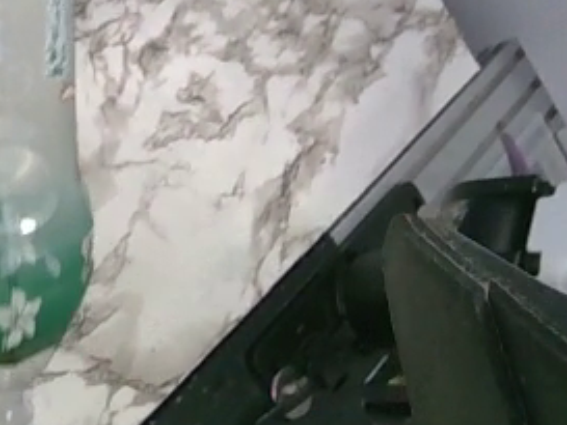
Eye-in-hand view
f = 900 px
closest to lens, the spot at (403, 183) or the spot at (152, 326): the spot at (152, 326)
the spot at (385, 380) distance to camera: 587 mm
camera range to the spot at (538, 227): 472 mm
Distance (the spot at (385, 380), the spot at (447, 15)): 309 mm
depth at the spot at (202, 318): 512 mm
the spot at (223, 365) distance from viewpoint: 517 mm
